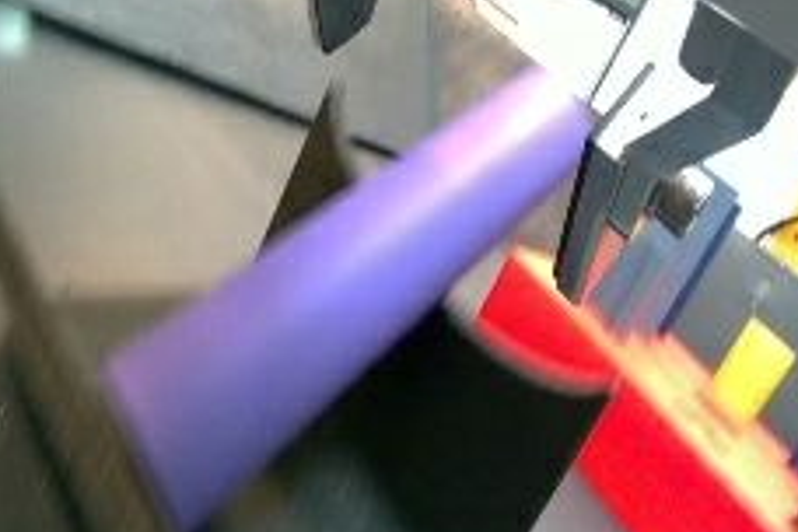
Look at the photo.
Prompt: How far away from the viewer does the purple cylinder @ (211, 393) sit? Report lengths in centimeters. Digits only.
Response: 10.5

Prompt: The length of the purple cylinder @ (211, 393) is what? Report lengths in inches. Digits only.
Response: 5.6

